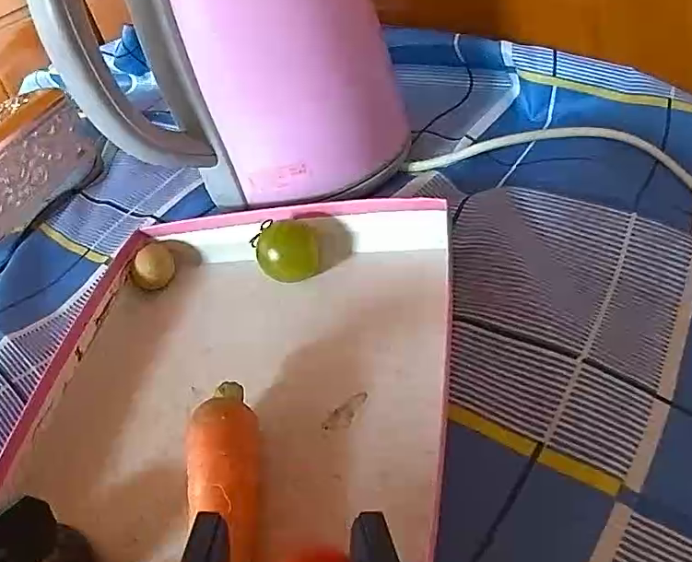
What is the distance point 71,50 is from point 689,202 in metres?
0.347

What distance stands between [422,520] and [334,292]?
129mm

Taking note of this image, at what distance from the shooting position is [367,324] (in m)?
0.264

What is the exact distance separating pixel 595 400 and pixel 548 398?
2.0 cm

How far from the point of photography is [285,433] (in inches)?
8.95

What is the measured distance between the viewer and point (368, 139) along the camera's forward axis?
327 millimetres

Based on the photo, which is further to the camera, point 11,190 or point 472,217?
point 11,190

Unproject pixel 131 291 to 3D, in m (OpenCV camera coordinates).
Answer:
(-0.124, 0.004, 0.312)

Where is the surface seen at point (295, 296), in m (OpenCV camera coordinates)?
(-0.026, 0.008, 0.289)

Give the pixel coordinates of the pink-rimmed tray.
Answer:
[437,323]

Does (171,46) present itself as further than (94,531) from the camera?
Yes

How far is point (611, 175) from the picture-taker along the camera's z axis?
30.7 centimetres

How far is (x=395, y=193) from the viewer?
0.332 m

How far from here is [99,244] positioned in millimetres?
390

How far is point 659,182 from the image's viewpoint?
0.316 m

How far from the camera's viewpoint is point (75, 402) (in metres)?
0.253

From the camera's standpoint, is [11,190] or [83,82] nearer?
[83,82]
